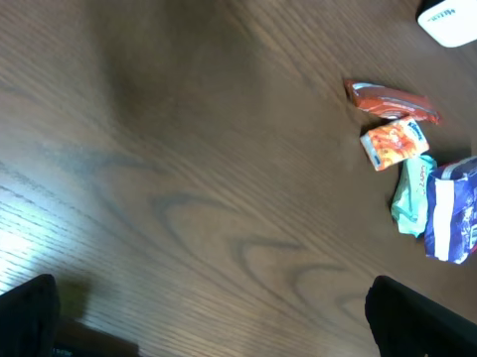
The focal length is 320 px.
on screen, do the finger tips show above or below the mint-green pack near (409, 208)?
below
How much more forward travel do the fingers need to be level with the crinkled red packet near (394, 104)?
13.7 in
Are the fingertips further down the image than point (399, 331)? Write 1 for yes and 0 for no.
0
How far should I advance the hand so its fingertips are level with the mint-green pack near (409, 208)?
12.3 in
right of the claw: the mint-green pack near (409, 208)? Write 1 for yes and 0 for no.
1
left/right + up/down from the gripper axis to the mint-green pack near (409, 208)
right: 10.9 in, then down: 6.4 in
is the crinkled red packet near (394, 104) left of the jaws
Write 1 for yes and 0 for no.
0
